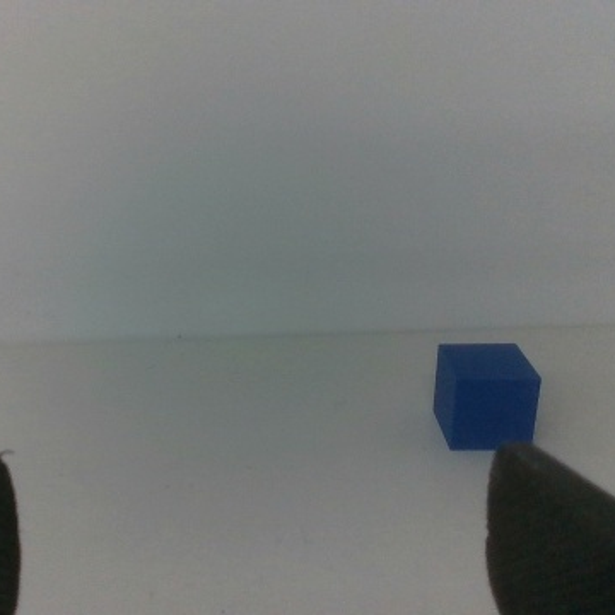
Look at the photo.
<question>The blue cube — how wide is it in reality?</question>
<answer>61 mm.</answer>
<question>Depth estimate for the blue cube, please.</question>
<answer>462 mm.</answer>
